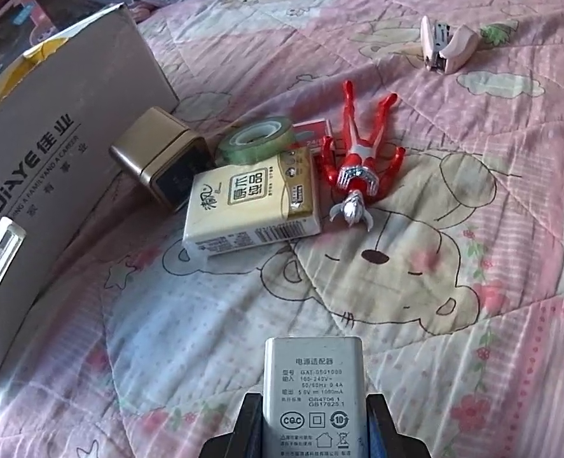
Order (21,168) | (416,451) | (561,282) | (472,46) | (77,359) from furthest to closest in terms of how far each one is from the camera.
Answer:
(472,46) → (21,168) → (77,359) → (561,282) → (416,451)

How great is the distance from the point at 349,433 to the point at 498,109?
24.5 cm

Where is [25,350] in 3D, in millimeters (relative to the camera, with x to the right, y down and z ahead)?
(-192, 78, 235)

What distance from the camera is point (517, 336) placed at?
148mm

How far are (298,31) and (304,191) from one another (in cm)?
27.9

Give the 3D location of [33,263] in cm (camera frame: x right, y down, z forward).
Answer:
(-19.3, 1.7, 26.0)

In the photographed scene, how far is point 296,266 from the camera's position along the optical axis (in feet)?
0.677

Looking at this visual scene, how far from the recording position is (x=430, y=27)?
0.285 m

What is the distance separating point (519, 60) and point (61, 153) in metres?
0.380

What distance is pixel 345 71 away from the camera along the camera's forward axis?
0.948 ft

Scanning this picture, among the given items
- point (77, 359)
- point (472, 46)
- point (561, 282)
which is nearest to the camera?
point (561, 282)

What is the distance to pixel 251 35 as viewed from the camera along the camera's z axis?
0.427m

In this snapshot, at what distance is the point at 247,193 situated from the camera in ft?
0.709

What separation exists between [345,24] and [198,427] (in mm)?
397

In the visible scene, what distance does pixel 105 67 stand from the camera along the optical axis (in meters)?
0.281

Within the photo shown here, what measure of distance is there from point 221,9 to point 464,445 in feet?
2.020

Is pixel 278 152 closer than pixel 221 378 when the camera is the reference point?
No

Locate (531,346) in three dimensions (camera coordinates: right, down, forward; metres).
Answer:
(0.111, 0.048, 0.143)

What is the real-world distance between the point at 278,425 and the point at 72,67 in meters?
0.291

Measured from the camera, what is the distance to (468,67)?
280mm

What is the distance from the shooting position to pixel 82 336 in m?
0.224

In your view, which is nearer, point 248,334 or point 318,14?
point 248,334
